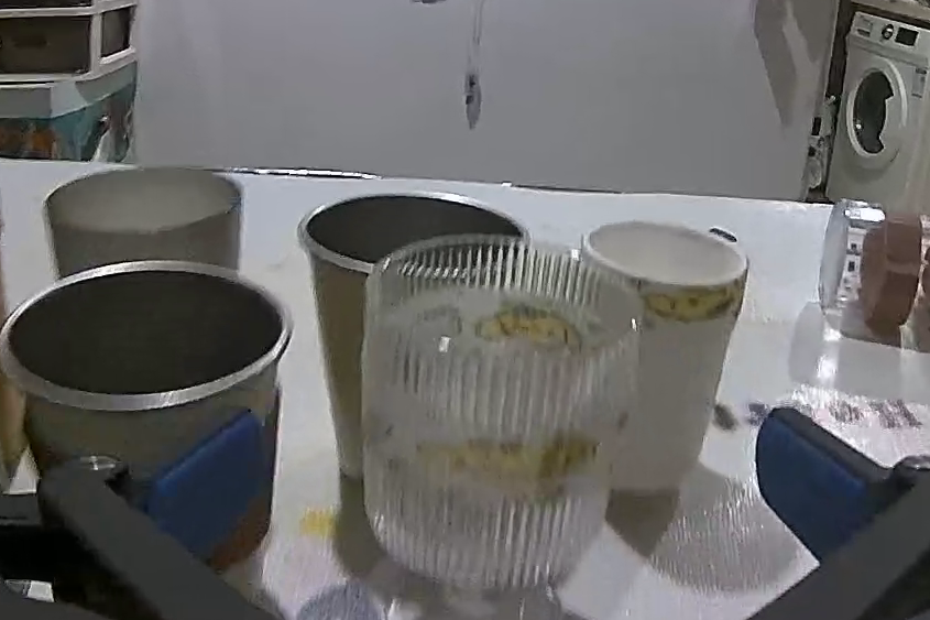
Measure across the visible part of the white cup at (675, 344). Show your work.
True size ≈ 9.8 cm
Edges: (662, 223), (690, 471)
Apparent size = √((690 − 662)² + (471 − 223)²) = 250 px
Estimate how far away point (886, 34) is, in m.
2.799
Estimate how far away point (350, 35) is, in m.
1.197
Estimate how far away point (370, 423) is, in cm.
19.8
